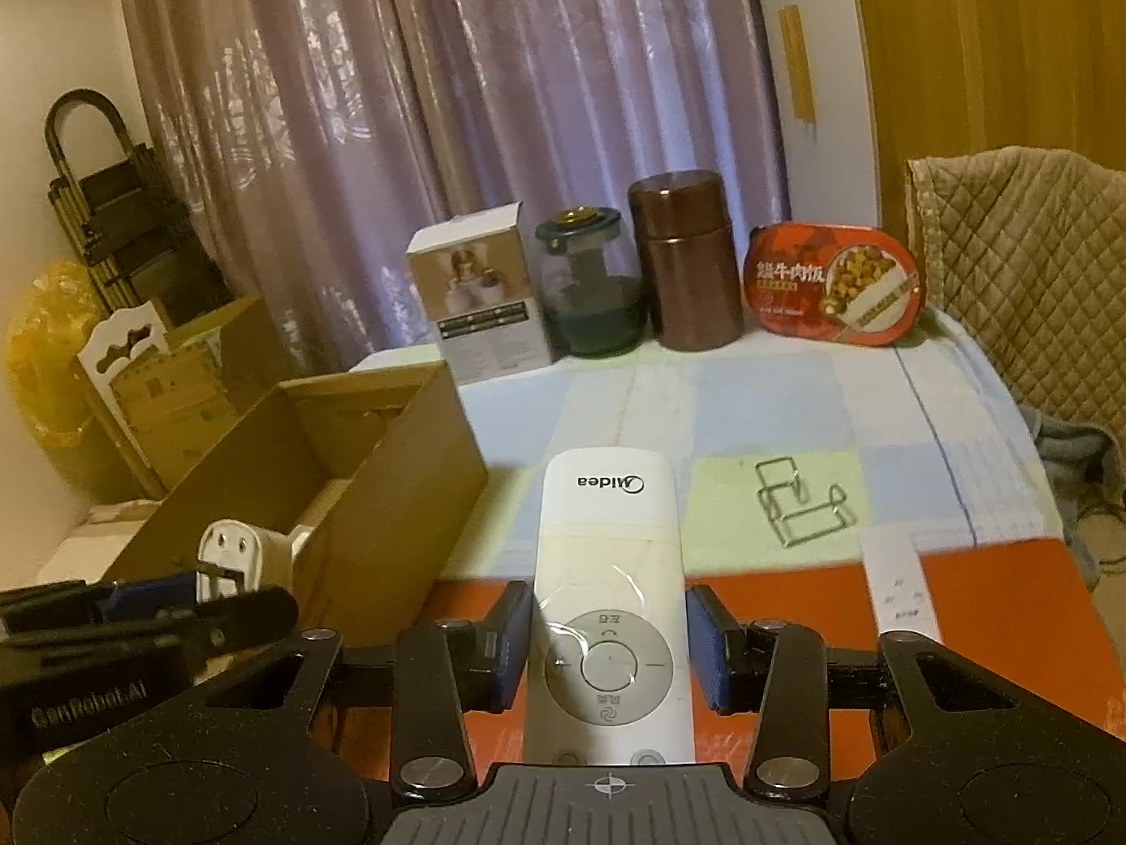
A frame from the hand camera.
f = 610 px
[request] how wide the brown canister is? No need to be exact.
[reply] about 106 mm
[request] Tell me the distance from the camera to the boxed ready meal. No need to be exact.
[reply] about 619 mm
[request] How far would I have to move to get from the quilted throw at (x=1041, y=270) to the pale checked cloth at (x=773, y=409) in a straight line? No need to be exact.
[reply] about 435 mm
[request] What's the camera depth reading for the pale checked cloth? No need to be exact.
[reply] about 572 mm
